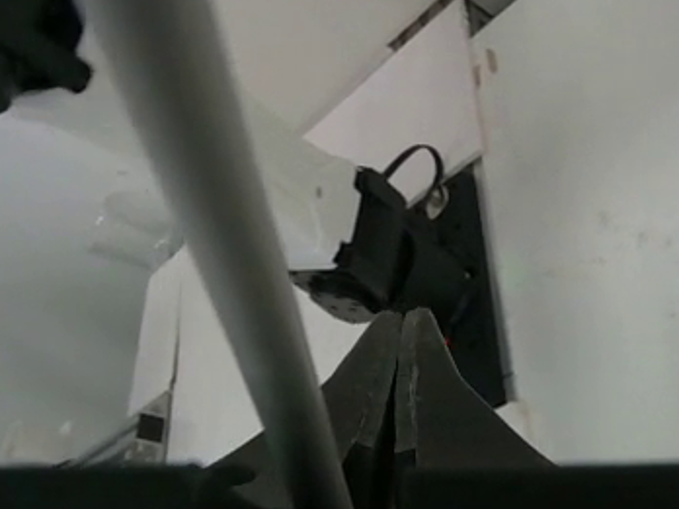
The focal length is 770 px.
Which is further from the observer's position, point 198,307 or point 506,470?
point 198,307

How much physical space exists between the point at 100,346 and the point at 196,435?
586 millimetres

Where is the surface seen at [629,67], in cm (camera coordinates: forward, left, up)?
(49.3, -19.3, 12.5)

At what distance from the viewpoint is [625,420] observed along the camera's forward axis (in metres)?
0.409

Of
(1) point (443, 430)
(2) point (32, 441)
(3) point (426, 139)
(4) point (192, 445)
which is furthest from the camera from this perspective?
(2) point (32, 441)

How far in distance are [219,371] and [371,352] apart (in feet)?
2.423

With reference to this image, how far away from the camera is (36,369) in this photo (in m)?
1.398

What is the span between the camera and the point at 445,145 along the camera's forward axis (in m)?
0.627

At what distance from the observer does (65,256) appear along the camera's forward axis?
115.7cm

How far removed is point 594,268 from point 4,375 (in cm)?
120.4

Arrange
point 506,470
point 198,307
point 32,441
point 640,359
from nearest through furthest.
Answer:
point 506,470 < point 640,359 < point 198,307 < point 32,441

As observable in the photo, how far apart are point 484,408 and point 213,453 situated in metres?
0.729

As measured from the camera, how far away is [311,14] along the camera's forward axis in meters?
0.733

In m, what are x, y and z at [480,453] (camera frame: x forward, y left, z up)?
(0.080, -0.015, -0.021)

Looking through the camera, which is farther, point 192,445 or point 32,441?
point 32,441

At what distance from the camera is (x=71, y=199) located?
41.63 inches

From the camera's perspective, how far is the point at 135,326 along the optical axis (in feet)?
4.318

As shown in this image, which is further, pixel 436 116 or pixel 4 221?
pixel 4 221

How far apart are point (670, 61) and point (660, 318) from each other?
17.1cm

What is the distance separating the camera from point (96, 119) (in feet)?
1.085

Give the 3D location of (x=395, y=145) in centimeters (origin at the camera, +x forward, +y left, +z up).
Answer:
(69.2, -5.1, 9.8)

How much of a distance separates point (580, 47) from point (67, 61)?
372 mm

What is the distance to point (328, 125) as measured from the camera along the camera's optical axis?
813 millimetres
